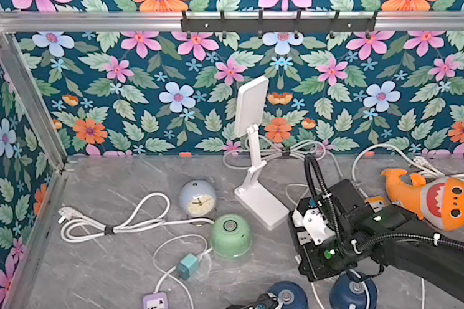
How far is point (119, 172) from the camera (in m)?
1.190
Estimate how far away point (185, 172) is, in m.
1.209
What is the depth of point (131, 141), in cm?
122.1
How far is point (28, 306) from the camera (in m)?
0.960
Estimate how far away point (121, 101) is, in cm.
112.3
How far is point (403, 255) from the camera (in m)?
0.604
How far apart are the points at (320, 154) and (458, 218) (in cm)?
38.5
